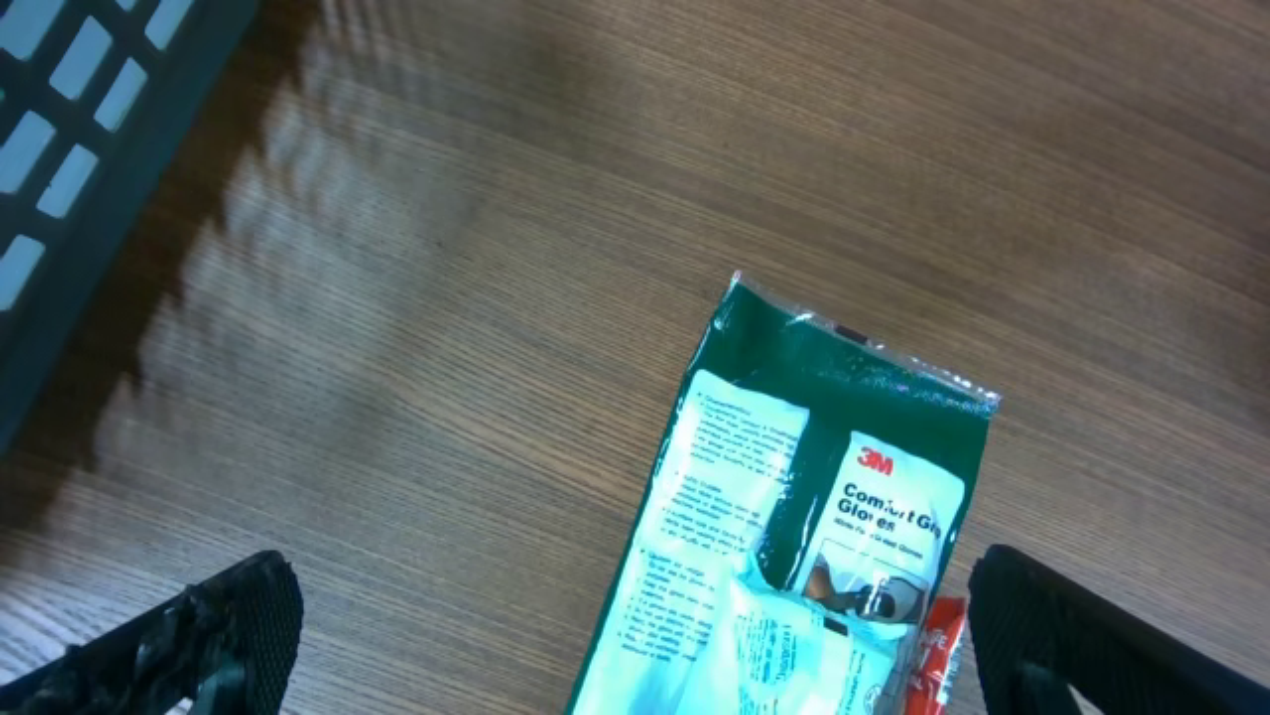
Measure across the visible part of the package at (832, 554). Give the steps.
Physical span ≈ 12.8 cm
Edge pixels: (647, 491), (936, 590)
Span in the image = √((936 - 647)² + (590 - 491)²) = 305 px
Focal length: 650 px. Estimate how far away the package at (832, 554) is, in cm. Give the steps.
Distance = focal length · physical span / span in the image = 650 · 12.8 / 305 = 27.3 cm
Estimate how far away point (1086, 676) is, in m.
0.063
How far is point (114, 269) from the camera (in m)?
0.273
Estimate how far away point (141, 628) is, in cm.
6.9
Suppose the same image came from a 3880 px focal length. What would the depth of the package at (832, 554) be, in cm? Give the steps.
Distance = focal length · physical span / span in the image = 3880 · 12.8 / 305 = 162.8 cm
